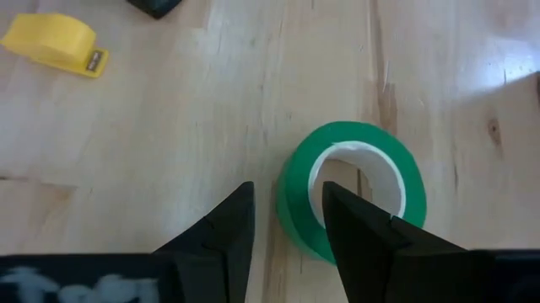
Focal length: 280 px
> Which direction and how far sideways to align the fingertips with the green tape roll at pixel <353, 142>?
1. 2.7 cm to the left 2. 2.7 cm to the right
2
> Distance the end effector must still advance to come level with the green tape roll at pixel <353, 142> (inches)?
0.7 in
